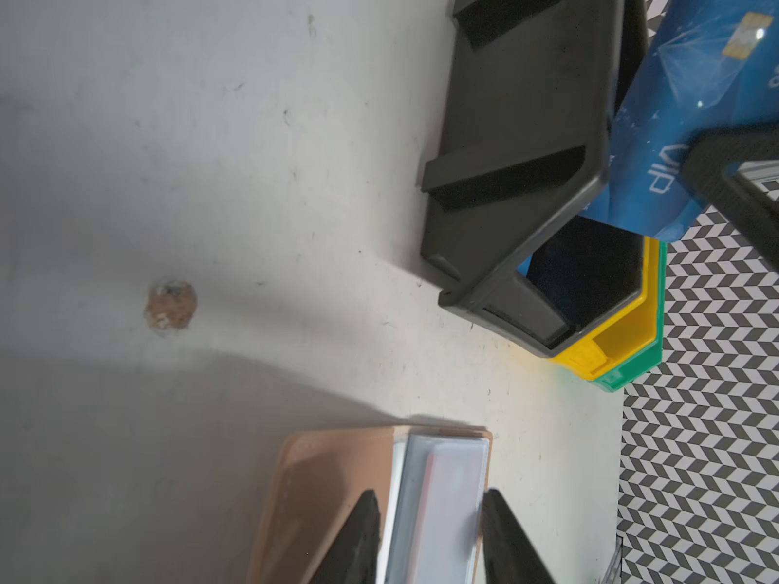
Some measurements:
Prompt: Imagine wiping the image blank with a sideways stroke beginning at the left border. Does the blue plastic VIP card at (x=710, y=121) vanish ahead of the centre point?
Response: no

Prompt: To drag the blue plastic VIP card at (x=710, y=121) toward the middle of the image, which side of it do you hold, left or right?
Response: left

